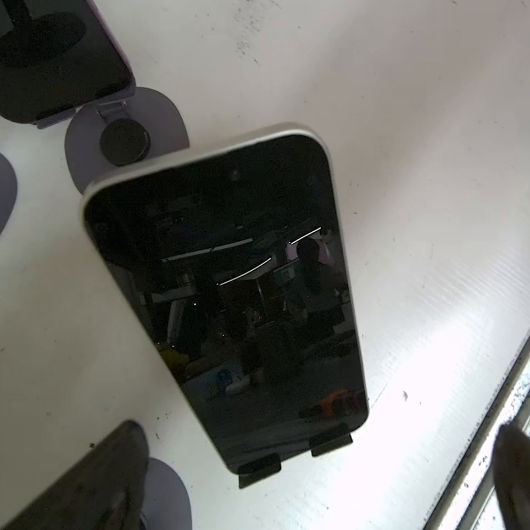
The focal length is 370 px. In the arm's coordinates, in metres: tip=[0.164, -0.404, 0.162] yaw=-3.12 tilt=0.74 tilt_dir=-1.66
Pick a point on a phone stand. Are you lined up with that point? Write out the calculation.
Phone stand: at (260, 471)
Going straight down, the gripper lands at: (305, 403)
Error right in the image: about -0.020 m
Error up in the image: about -0.032 m
Image right, in the arm's axes = (cos(yaw), sin(yaw)) = (cos(-3.12), sin(-3.12)) = (-1.000, -0.022)
Image up, in the arm's axes = (-sin(yaw), cos(yaw)) = (0.022, -1.000)
Move = error right * image right + error up * image up = -0.020 * (-1.000, -0.022) + (-0.032) * (0.022, -1.000) = (0.019, 0.032) m
Target = tip + move = (0.164, -0.404) + (0.019, 0.032) = (0.183, -0.372) m
Length of the move = sqrt(0.019^2 + 0.032^2) = 0.037 m
Lined up (within 0.02 m)? 0.037 >= 0.02, so no
